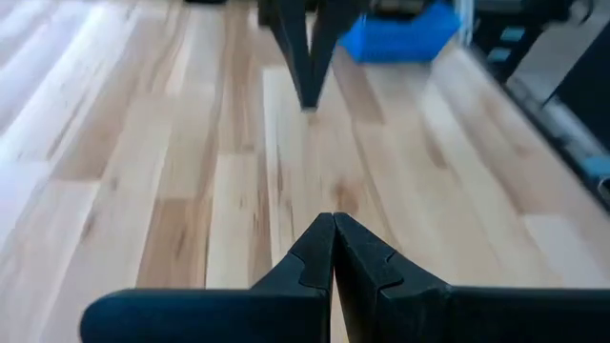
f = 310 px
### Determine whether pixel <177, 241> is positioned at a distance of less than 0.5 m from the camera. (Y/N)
Y

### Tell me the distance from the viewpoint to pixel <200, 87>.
0.336 m

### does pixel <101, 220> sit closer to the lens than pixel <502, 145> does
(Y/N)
Y

